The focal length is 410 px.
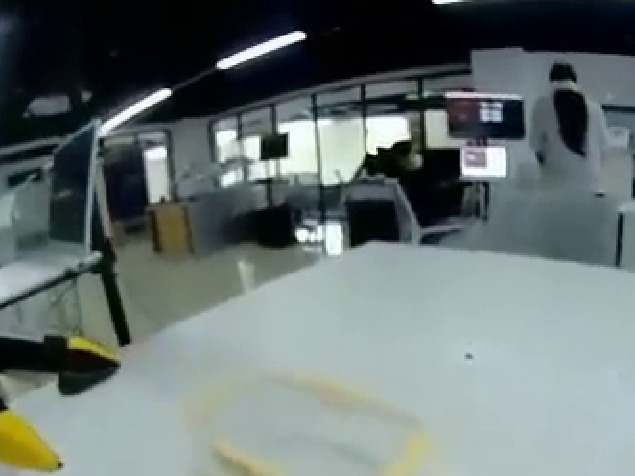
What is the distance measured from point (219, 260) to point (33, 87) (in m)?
3.268

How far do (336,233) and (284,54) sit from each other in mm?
2798

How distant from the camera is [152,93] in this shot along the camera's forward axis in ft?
17.365

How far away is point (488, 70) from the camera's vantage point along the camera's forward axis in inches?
185.87

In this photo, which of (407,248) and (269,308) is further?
(407,248)

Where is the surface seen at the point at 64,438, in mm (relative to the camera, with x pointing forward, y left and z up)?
(367, 303, -219)

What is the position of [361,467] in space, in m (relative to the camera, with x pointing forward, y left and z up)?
(0.311, -0.038, -0.197)

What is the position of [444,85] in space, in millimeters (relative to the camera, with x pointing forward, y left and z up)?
(5073, -1664, 2124)

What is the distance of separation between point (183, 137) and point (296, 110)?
1.662 meters

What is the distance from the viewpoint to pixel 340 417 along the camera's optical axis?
392 mm

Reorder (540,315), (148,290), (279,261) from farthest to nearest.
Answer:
1. (279,261)
2. (148,290)
3. (540,315)

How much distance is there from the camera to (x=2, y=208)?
4.161 m

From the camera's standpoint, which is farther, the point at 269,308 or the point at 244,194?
the point at 244,194

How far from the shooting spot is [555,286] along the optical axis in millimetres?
729

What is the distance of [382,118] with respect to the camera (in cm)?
538.2

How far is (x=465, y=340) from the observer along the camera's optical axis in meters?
0.537

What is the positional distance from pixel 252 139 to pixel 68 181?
521.8 centimetres

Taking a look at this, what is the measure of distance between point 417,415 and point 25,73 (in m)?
5.020

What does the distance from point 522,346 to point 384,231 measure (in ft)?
12.438

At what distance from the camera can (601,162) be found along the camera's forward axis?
6.299ft

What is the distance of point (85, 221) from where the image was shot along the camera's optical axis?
62.9 centimetres

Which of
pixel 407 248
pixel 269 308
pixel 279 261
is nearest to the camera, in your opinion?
pixel 269 308

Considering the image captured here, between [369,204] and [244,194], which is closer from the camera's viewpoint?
[369,204]
